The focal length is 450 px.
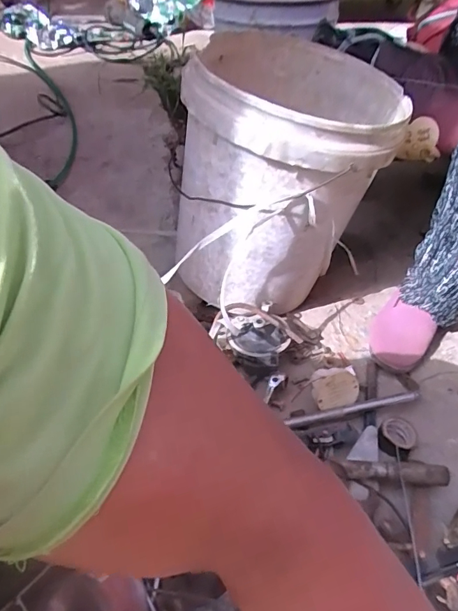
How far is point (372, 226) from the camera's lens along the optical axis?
108.1 centimetres

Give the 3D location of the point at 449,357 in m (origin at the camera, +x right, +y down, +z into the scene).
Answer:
(0.375, 0.088, 0.759)

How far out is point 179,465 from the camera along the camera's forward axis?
0.523ft

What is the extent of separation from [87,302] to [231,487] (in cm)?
9.3

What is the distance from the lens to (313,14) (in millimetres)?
1015

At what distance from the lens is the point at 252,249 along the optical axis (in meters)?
0.67

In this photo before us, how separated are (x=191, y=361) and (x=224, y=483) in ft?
0.16

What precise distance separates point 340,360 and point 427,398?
0.471 ft

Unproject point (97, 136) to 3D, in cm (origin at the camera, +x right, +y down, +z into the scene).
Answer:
(-29.4, -38.0, 100.3)

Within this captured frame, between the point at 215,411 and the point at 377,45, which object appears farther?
the point at 377,45

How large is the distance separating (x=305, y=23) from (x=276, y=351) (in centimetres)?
79.3

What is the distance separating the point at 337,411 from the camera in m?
0.64

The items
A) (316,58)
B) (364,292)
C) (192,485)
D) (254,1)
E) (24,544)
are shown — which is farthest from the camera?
(254,1)

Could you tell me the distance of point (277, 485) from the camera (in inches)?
7.65

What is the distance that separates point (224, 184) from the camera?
62.2 centimetres

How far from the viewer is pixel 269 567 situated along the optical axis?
18.4cm

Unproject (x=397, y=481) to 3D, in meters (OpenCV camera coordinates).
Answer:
(0.212, 0.221, 0.560)

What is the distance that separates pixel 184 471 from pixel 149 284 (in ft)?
0.23

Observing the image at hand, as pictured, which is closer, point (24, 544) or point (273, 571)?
point (24, 544)

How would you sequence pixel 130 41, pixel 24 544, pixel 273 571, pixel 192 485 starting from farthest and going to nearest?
pixel 130 41 → pixel 273 571 → pixel 192 485 → pixel 24 544

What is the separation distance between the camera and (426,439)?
650mm

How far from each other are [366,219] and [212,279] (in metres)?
0.56
